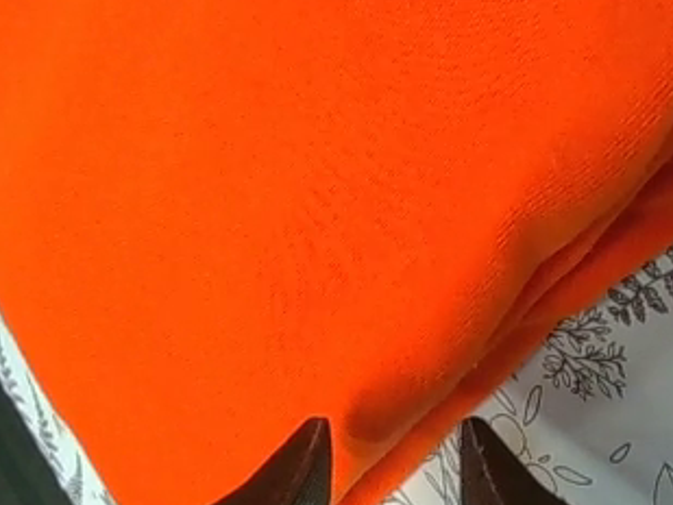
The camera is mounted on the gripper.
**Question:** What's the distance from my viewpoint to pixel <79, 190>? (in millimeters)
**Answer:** 206 millimeters

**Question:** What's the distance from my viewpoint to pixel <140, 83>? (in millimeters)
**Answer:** 181 millimeters

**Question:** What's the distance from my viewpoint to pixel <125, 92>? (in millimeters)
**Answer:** 185 millimeters

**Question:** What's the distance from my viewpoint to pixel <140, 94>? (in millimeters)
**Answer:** 181 millimeters

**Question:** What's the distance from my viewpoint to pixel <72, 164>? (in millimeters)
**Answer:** 205 millimeters

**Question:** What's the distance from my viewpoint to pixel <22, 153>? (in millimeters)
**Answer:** 219 millimeters

